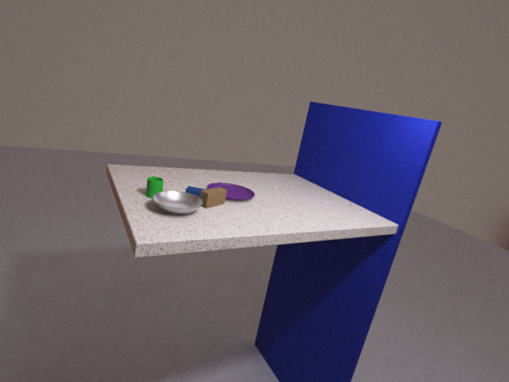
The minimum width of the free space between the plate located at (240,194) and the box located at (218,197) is 0.010 m.
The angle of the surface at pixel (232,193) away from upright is 88 degrees.
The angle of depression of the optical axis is 16 degrees.
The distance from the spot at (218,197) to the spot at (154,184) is 0.156 m.
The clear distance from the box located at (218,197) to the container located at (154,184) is 0.096 m.
